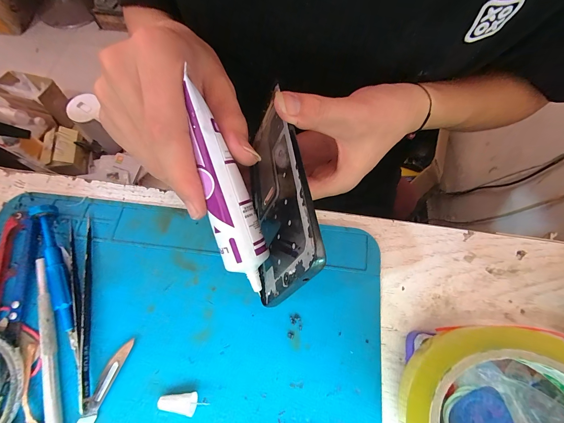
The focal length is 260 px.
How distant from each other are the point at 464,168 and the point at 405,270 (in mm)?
821

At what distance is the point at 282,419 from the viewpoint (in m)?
0.160

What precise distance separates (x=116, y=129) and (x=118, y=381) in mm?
159

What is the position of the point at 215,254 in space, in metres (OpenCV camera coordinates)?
(-0.050, 0.033, 0.196)

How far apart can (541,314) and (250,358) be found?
0.690ft

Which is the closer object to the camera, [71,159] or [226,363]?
[226,363]

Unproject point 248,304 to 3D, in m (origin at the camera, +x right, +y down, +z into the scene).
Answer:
(-0.024, 0.066, 0.182)

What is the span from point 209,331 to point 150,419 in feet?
0.191

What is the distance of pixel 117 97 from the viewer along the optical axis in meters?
0.147

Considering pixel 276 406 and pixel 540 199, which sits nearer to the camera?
pixel 276 406

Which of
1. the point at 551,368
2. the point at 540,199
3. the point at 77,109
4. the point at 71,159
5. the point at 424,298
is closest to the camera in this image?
the point at 551,368

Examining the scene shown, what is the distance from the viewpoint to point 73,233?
19.7cm

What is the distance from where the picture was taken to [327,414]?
0.161 metres

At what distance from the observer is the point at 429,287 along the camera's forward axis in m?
0.190

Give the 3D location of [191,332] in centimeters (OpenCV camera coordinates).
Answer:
(-6.2, 8.2, 17.6)

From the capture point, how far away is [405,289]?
190mm

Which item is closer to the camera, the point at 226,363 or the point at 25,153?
the point at 226,363

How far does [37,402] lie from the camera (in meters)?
0.157

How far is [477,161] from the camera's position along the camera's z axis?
0.777 meters

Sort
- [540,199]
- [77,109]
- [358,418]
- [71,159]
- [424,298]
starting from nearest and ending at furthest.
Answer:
[358,418] < [424,298] < [540,199] < [77,109] < [71,159]

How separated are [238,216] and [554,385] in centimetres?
19.4

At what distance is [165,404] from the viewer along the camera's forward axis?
0.156 metres

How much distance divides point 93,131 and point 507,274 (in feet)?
4.161
